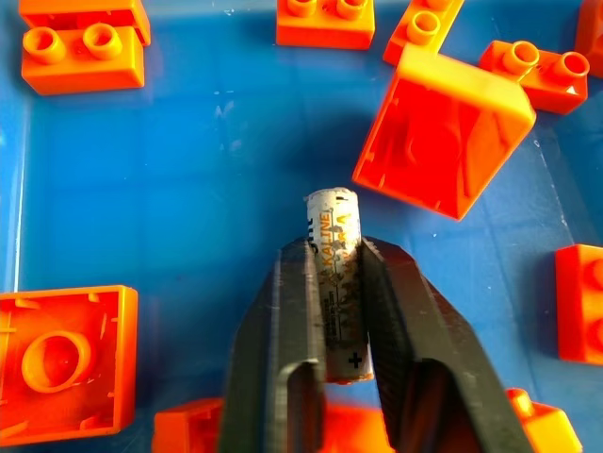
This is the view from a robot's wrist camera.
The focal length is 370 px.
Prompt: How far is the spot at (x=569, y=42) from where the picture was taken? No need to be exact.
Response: Around 14cm.

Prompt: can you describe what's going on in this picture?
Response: a dark gripper is closed around a worn, whitish battery with orange and black print on it. bright orange-red toy bricks are scattered around it on a blue tray.

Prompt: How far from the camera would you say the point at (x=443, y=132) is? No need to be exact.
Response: Around 10cm.

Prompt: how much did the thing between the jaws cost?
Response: can't tell from a photo

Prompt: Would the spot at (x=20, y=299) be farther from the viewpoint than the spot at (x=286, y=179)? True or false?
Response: False.

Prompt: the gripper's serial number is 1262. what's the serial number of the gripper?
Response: 1262

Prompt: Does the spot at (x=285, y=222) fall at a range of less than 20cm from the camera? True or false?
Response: True.

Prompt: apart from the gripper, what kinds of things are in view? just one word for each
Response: battery, bricks, tray

